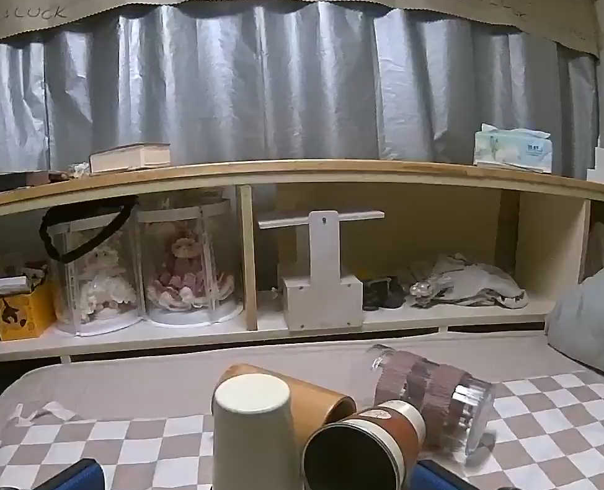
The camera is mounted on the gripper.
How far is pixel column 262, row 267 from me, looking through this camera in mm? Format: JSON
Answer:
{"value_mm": 942}
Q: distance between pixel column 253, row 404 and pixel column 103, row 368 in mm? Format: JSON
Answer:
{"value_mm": 482}
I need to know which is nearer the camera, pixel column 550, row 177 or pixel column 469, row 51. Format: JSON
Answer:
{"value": "pixel column 550, row 177"}
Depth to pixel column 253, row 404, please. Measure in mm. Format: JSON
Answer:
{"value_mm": 309}
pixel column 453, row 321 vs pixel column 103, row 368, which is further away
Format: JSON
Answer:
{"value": "pixel column 453, row 321"}
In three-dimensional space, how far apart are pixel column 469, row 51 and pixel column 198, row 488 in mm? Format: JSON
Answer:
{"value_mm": 1156}
